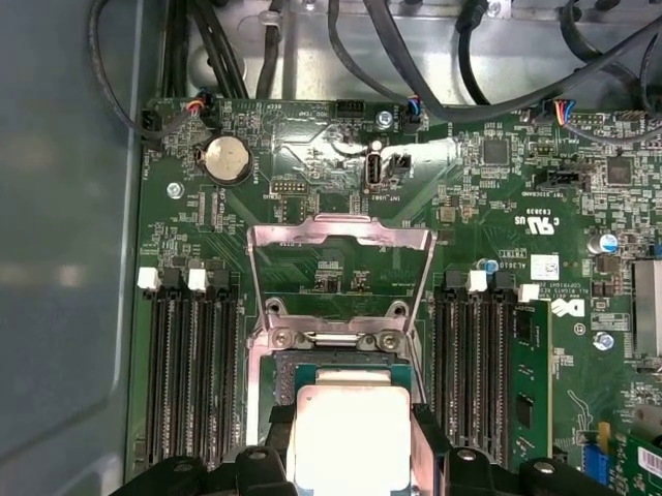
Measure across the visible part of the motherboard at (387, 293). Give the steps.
True size ~ 21.6 cm
Opposite edges: (139, 286), (633, 301)
Size in the image = sqrt((633 - 139)**2 + (301 - 286)**2) = 494 px
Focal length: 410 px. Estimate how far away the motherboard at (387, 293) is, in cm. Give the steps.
Distance from the camera = focal length * true size / size in the image = 410 * 21.6 / 494 = 17.9 cm
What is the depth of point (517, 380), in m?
0.171
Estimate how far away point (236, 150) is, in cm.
18.2
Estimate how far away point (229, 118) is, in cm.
18.9
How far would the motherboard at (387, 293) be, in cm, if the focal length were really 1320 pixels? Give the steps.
Distance from the camera = focal length * true size / size in the image = 1320 * 21.6 / 494 = 57.7 cm
